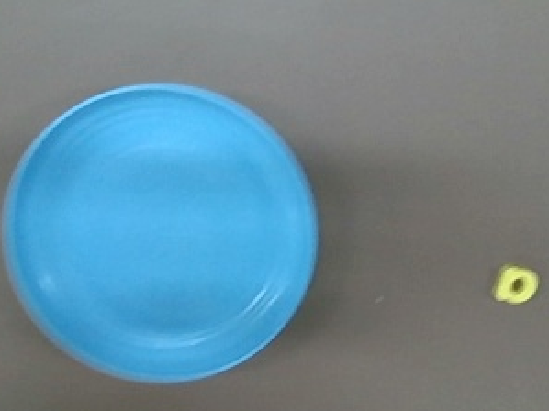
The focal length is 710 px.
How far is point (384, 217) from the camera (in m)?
0.476
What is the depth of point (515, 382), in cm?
51.2
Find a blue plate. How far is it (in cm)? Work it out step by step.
Position in the image: (160, 222)
Endpoints: (51, 124), (268, 340)
Size in pixels = √((268 − 51)² + (340 − 124)²) = 306 px
True size ≈ 19.6 cm
Depth = focal length × true size ÷ size in pixels = 710 × 19.6 ÷ 306 = 45.5 cm
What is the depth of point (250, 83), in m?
0.451
